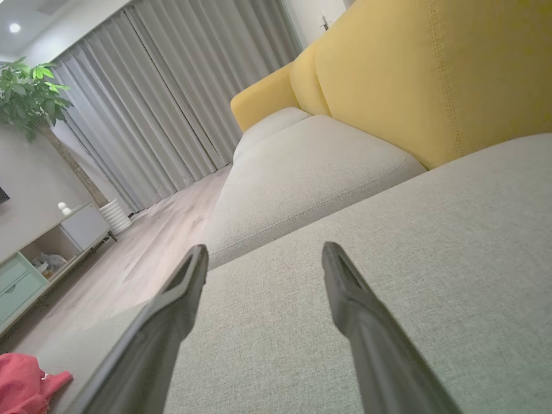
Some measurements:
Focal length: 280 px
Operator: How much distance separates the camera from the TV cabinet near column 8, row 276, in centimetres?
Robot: 174.7 centimetres
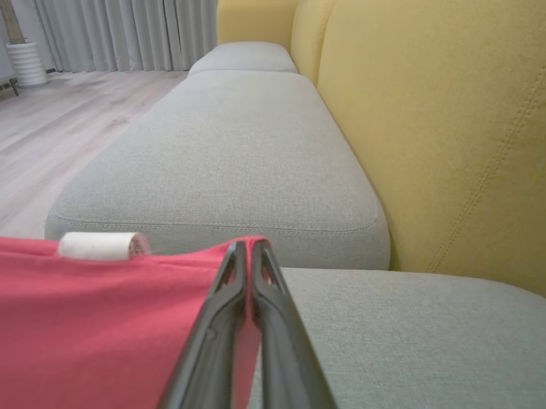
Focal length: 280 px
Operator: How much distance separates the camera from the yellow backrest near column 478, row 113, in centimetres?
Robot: 32.9 centimetres
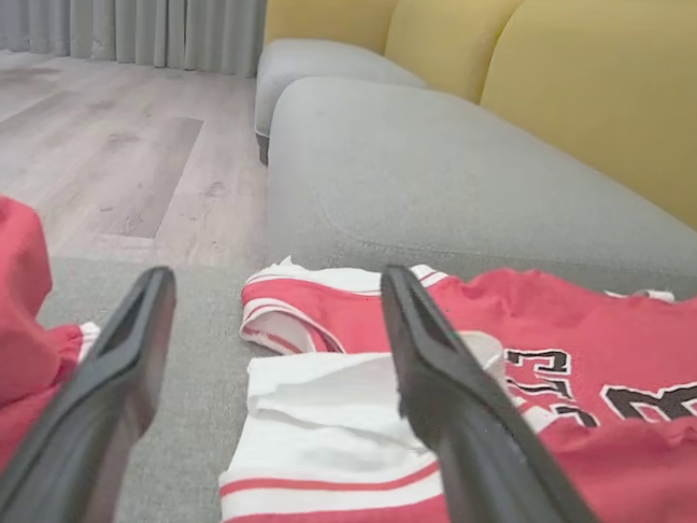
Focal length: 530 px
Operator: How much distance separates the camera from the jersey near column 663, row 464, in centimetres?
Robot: 25.7 centimetres
